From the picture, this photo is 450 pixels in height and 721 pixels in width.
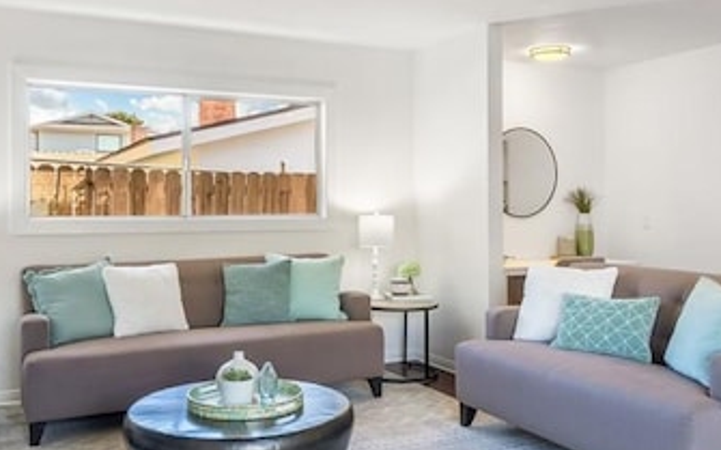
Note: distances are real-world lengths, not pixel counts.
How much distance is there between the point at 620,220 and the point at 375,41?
2798 mm

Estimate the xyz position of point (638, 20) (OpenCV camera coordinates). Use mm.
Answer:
(1865, -1371, 4904)

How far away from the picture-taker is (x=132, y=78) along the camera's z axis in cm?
483

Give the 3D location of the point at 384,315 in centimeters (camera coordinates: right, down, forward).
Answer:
(18, 71, 558)

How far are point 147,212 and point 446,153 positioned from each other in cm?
221

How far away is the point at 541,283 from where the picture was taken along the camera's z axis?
3.92 meters

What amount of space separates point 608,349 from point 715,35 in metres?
3.06

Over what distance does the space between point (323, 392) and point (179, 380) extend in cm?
126

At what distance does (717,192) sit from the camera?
562 centimetres

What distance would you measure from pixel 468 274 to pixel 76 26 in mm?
3125

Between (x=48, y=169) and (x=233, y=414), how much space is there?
2834 mm

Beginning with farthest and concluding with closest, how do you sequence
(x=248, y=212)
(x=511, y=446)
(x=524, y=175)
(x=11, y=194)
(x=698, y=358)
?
(x=524, y=175)
(x=248, y=212)
(x=11, y=194)
(x=511, y=446)
(x=698, y=358)

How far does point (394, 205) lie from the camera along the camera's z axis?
5.70m

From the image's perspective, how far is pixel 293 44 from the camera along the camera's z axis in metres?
5.34

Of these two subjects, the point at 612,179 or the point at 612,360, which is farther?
the point at 612,179

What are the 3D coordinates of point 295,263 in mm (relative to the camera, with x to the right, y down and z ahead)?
(-431, 261, 4754)

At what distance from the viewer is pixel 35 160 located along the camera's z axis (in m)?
4.67

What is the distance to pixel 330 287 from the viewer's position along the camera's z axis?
4736 millimetres

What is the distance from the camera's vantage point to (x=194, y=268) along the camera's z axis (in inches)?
184

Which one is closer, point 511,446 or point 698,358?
point 698,358

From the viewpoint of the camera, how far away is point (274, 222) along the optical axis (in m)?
5.28

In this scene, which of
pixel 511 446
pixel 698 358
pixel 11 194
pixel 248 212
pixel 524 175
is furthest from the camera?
pixel 524 175

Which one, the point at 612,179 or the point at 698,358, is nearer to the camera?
the point at 698,358
